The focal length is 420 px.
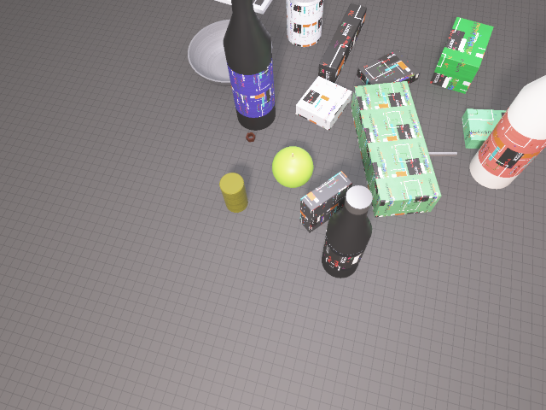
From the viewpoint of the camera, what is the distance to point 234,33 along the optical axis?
0.628 m

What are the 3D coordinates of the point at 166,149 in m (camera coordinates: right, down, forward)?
(-0.203, -0.105, 0.805)

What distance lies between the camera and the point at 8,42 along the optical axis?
95.2cm

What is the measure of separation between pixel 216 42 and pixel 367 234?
570 mm

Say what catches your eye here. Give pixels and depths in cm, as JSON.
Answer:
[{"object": "box", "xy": [323, 102], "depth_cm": 80.1}, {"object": "cylinder", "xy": [234, 192], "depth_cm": 67.5}]

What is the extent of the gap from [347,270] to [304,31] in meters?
0.505

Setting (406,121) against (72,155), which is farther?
(72,155)

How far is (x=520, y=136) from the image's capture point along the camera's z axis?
61.1cm

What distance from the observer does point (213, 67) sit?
0.885 metres

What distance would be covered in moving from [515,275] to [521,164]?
6.93 inches

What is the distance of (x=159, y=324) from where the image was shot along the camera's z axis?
66.2cm

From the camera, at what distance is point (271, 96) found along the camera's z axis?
75.8 centimetres

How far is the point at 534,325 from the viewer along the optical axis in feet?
2.085

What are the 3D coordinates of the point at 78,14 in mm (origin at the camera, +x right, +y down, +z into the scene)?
(-454, -442, 981)

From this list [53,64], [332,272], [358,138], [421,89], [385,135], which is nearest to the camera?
[332,272]

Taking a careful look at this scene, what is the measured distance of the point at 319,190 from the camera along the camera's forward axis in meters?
0.651

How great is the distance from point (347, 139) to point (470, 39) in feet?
0.978

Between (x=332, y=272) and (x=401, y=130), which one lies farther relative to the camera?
(x=401, y=130)
